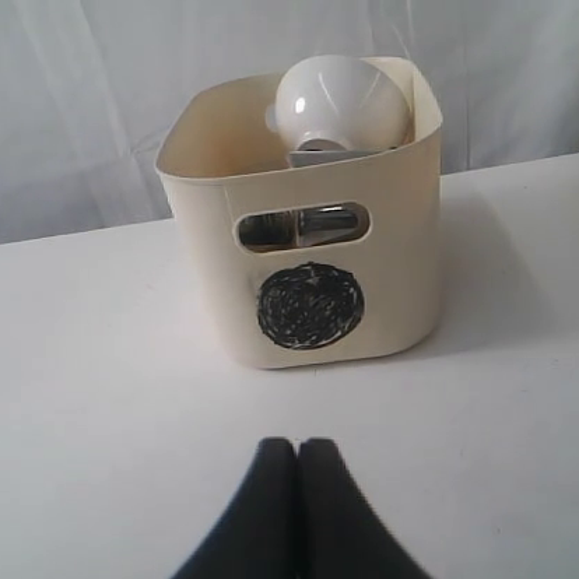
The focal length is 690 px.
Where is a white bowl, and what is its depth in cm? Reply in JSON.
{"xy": [337, 101], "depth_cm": 50.7}
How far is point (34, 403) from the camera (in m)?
0.478
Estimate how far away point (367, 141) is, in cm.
51.2
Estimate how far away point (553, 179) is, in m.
0.662
